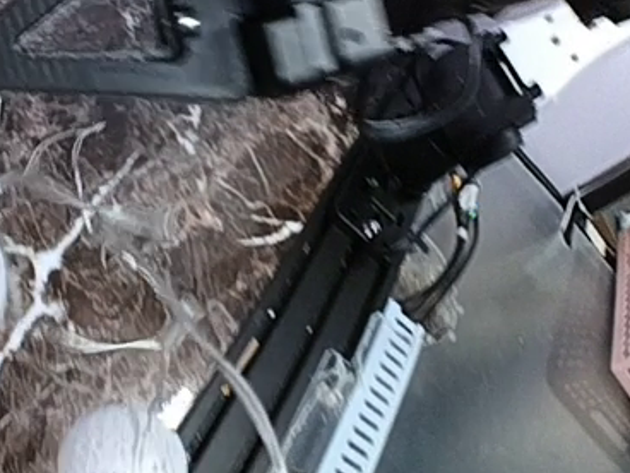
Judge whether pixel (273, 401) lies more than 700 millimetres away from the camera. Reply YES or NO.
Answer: NO
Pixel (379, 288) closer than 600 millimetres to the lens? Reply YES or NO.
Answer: YES
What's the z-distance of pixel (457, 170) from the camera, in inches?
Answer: Around 18.3 inches.
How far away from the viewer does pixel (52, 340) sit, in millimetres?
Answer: The camera is 280 millimetres from pixel (52, 340).
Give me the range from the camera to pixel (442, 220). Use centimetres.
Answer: It's about 51.9 centimetres away.
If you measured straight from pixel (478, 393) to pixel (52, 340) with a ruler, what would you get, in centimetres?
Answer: 33.1 centimetres
